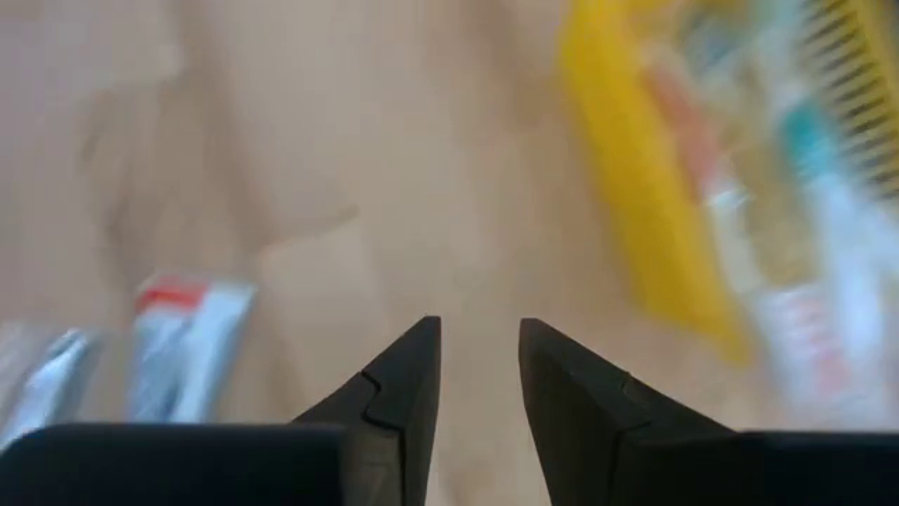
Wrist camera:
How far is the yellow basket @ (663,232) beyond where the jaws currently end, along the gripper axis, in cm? 5.4
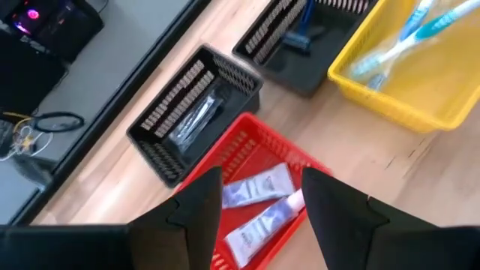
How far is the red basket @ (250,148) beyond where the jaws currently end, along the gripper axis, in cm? 17.4
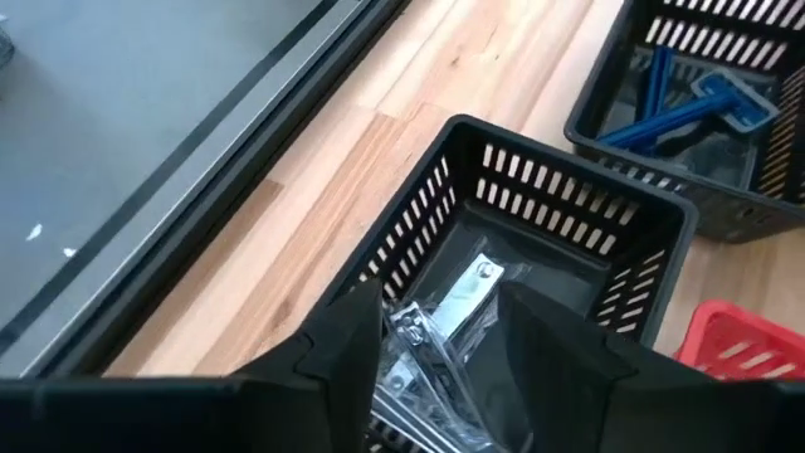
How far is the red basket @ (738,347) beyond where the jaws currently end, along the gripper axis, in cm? 2.7
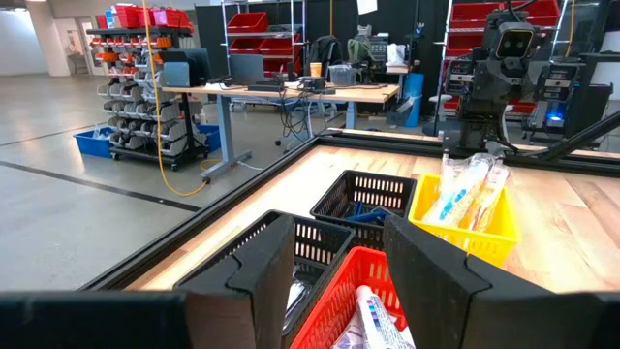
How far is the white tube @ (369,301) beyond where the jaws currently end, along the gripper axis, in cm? 12.7
